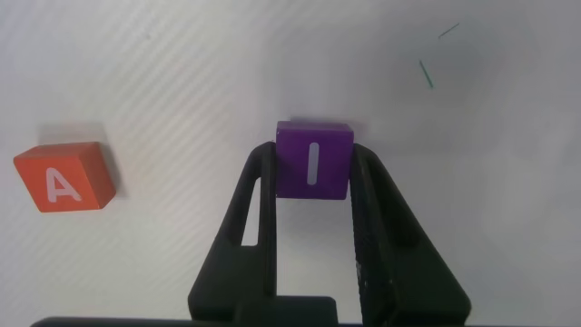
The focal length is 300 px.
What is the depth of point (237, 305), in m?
0.06
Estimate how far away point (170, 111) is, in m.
0.13
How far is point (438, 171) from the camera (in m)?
0.14
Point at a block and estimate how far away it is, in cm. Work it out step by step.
Position in the image: (61, 169)
Endpoints: (62, 143), (67, 210)
Apparent size = sqrt((67 - 62)^2 + (210 - 143)^2) = 67 px
Physical size: about 3.0 cm
Depth = focal length * physical size / apparent size = 300 * 3.0 / 67 = 13.4 cm
